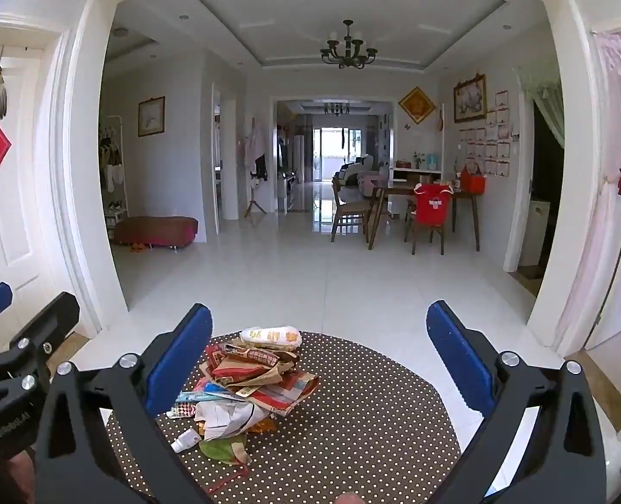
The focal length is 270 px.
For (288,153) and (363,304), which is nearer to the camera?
(363,304)

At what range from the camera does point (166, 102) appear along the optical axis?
271.2 cm

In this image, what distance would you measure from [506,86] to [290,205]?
4.187m

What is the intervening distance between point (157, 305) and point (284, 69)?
14.052ft

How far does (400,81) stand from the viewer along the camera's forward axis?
3.831 m

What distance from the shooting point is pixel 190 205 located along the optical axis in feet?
10.364

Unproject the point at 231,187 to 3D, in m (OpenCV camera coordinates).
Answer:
(-1.303, -1.045, 4.132)

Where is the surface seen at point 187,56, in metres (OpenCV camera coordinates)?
(-1.655, -2.546, 2.516)

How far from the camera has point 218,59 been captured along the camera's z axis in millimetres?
2942

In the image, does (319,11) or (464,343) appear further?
(319,11)

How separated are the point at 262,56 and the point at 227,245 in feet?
9.975

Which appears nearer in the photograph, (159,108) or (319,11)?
(319,11)

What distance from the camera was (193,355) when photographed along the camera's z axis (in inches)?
3.62

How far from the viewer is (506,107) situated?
2.130m

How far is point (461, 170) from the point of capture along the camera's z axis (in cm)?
349.1

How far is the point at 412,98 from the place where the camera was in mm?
3914

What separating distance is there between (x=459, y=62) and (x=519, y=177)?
2.096 metres

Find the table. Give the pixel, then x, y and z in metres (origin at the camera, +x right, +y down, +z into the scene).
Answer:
[360, 416], at (0.074, 0.251, 0.344)
